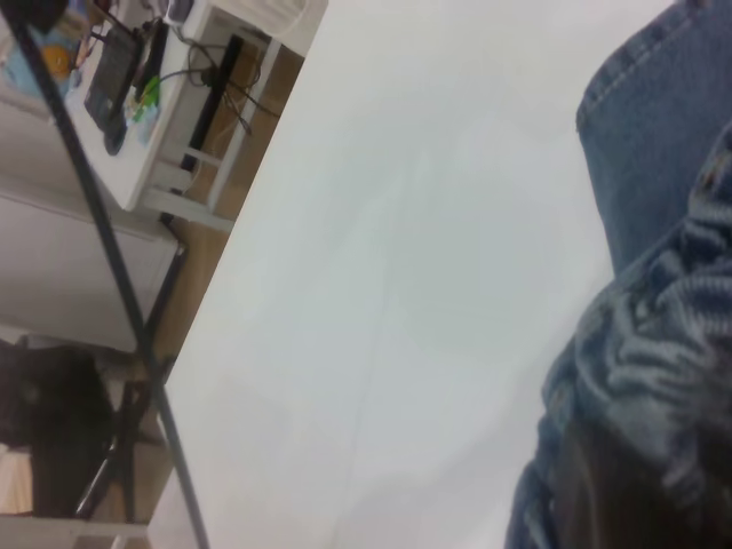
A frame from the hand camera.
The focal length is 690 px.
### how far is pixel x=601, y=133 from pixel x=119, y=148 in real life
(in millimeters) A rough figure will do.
about 1425 millimeters

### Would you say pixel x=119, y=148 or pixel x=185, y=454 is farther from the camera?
pixel x=119, y=148

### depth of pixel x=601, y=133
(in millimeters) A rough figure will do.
about 398 millimeters

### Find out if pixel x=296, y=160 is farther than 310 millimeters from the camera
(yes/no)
yes

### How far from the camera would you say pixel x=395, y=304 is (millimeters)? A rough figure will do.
about 526 millimeters

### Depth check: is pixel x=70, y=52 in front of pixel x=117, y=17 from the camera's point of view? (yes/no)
no

